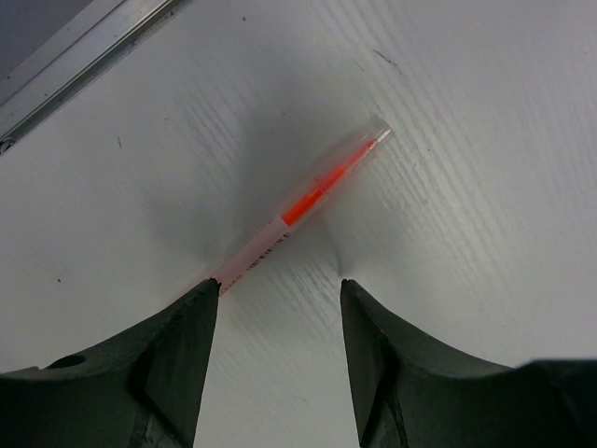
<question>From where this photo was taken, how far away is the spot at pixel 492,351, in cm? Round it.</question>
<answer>17</answer>
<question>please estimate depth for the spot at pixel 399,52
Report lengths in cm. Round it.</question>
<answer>13</answer>
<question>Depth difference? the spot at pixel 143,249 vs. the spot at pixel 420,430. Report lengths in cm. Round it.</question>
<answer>10</answer>
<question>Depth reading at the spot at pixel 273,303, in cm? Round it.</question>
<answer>17</answer>
